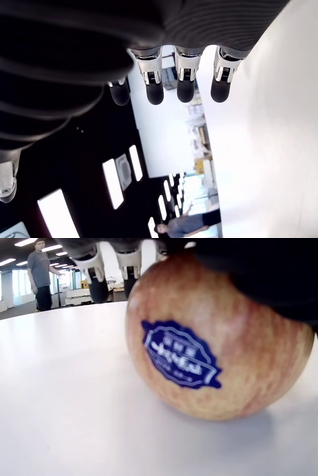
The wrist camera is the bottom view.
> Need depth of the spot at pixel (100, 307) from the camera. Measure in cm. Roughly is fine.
43
